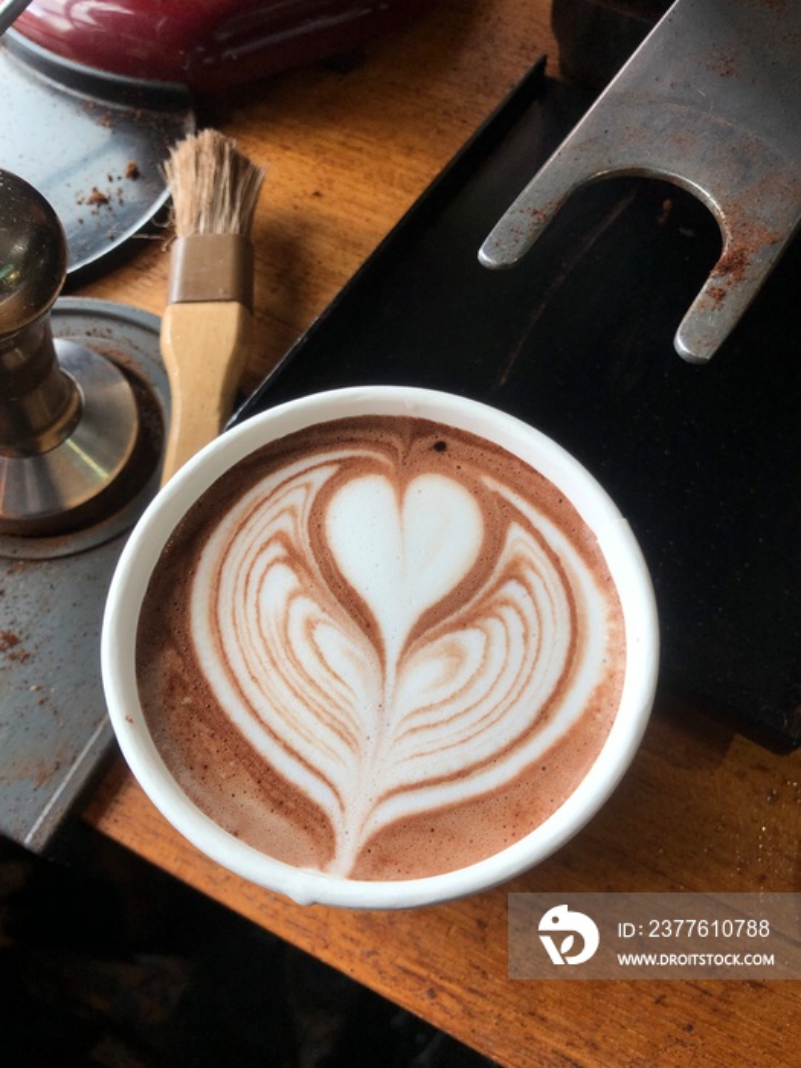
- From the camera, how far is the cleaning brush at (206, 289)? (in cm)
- 33.0 cm
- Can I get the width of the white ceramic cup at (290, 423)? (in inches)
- 3.8 in
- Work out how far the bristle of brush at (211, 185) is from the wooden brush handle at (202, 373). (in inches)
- 1.8 in
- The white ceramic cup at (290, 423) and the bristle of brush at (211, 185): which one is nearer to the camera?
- the white ceramic cup
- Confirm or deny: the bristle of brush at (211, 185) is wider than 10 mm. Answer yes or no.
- yes
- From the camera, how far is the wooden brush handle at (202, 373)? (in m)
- 0.325 m
